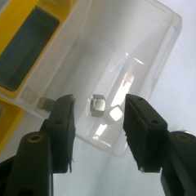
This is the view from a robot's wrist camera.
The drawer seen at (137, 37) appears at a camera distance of 0.25 m.
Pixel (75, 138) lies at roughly 0.21 m from the camera.
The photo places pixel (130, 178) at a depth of 0.21 m.
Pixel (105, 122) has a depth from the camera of 0.22 m.
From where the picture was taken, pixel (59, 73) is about 0.22 m away.
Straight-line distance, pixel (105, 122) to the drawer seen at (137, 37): 0.12 m.
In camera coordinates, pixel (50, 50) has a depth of 0.19 m.
